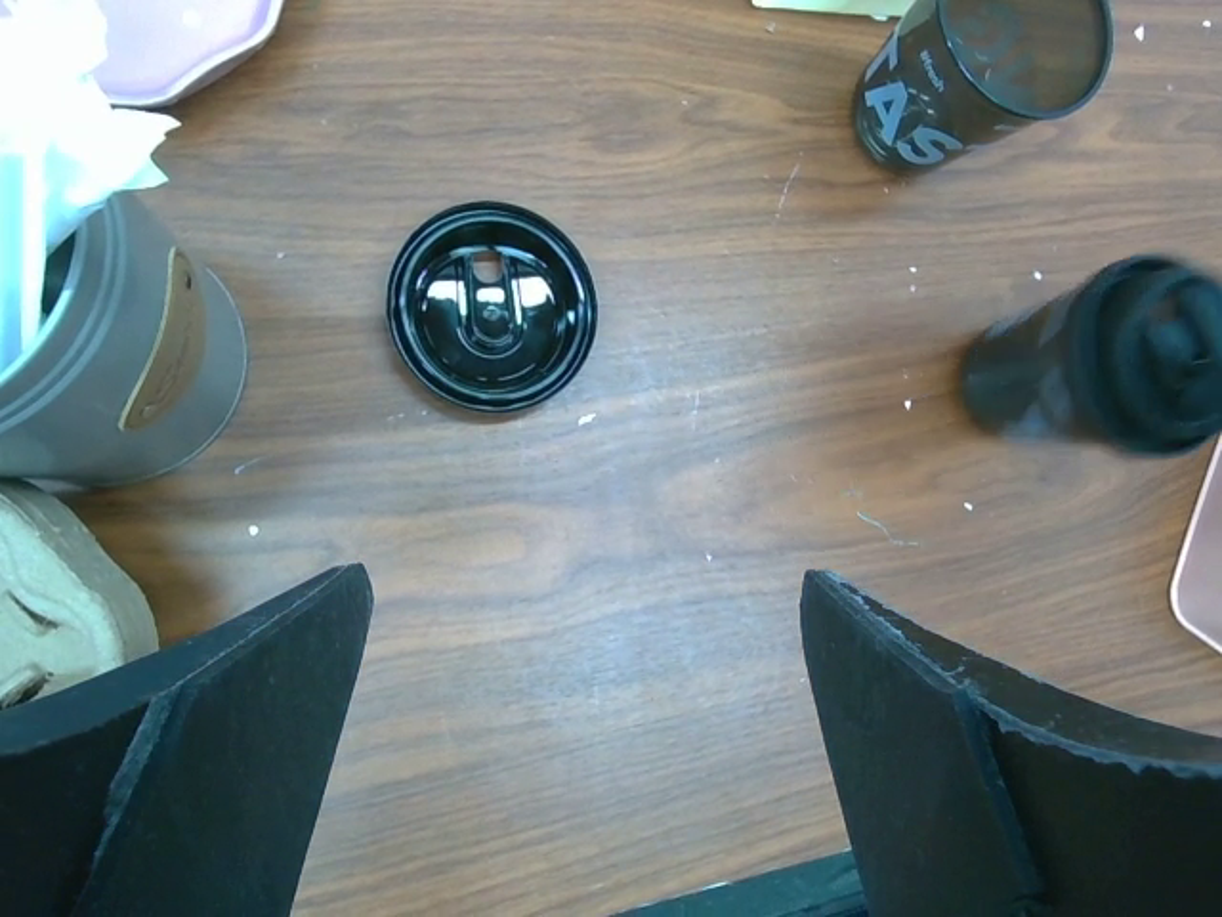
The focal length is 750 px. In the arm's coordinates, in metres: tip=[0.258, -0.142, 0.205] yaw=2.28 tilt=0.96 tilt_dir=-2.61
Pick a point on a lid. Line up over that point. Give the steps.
Lid: at (489, 300)
Spot straight below the gripper: (498, 557)
Offset right in the image ≈ -0.007 m
Offset up in the image ≈ 0.114 m
Image right, in the arm's axes = (cos(yaw), sin(yaw)) = (cos(2.28), sin(2.28)) = (-0.651, 0.759)
Image up, in the arm's axes = (-sin(yaw), cos(yaw)) = (-0.759, -0.651)
Move = offset right × image right + offset up × image up = -0.007 × (-0.651, 0.759) + 0.114 × (-0.759, -0.651) = (-0.082, -0.080) m
New position = tip + move = (0.258, -0.142) + (-0.082, -0.080) = (0.176, -0.222) m
Length of the move = √((-0.082)² + (-0.080)²) = 0.115 m
Lined up already (within 0.02 m)? 0.115 ≥ 0.02, so no
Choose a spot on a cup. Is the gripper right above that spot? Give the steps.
Cup: at (940, 90)
Spot straight below the gripper: (498, 557)
Offset right in the image ≈ 0.180 m
Offset up in the image ≈ 0.202 m
Image right, in the arm's axes = (cos(yaw), sin(yaw)) = (cos(2.28), sin(2.28)) = (-0.651, 0.759)
Image up, in the arm's axes = (-sin(yaw), cos(yaw)) = (-0.759, -0.651)
Move = offset right × image right + offset up × image up = 0.180 × (-0.651, 0.759) + 0.202 × (-0.759, -0.651) = (-0.270, 0.005) m
New position = tip + move = (0.258, -0.142) + (-0.270, 0.005) = (-0.012, -0.137) m
Length of the move = √((-0.270)² + 0.005²) = 0.270 m
Lined up (within 0.02 m)? 0.270 ≥ 0.02, so no
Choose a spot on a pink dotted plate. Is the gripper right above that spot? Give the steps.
Pink dotted plate: at (172, 46)
Spot straight below the gripper: (498, 557)
Offset right in the image ≈ -0.139 m
Offset up in the image ≈ 0.210 m
Image right, in the arm's axes = (cos(yaw), sin(yaw)) = (cos(2.28), sin(2.28)) = (-0.651, 0.759)
Image up, in the arm's axes = (-sin(yaw), cos(yaw)) = (-0.759, -0.651)
Move = offset right × image right + offset up × image up = -0.139 × (-0.651, 0.759) + 0.210 × (-0.759, -0.651) = (-0.069, -0.242) m
New position = tip + move = (0.258, -0.142) + (-0.069, -0.242) = (0.189, -0.384) m
Length of the move = √((-0.069)² + (-0.242)²) = 0.252 m
Lined up (within 0.02 m)? 0.252 ≥ 0.02, so no
